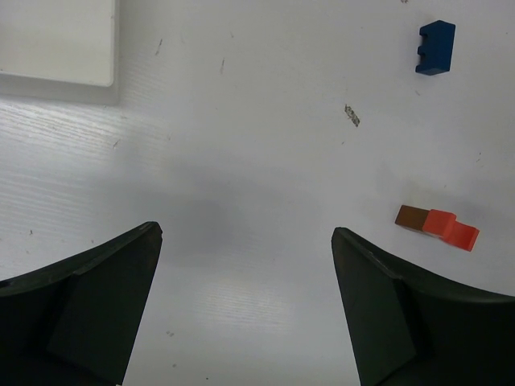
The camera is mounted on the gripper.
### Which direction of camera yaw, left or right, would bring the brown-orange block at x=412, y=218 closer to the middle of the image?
right

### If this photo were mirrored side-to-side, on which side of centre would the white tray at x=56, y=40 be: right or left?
right

